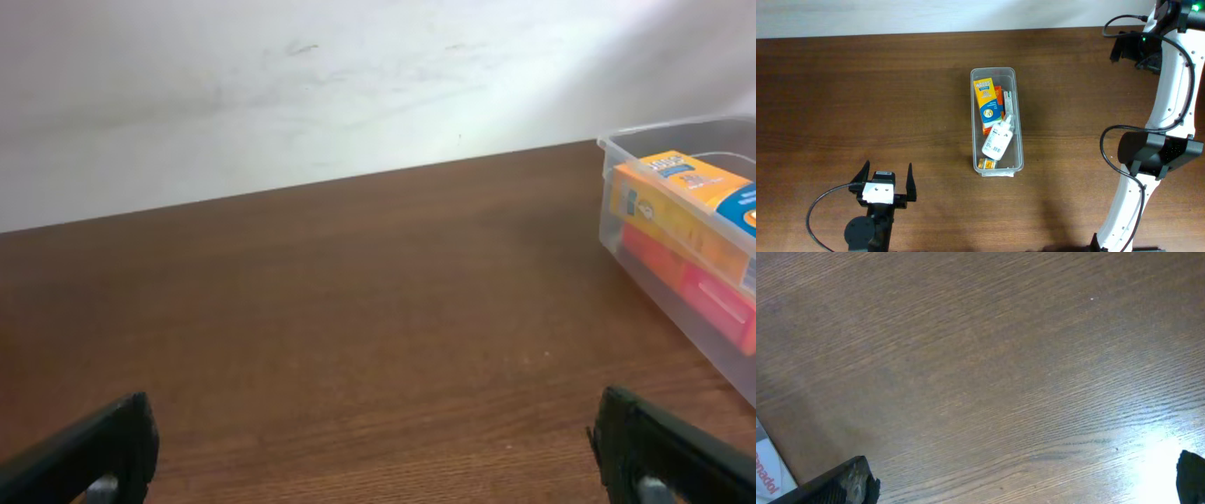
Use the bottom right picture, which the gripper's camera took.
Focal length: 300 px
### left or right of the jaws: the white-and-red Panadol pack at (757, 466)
left

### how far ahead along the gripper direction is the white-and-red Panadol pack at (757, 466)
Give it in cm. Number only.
15.4

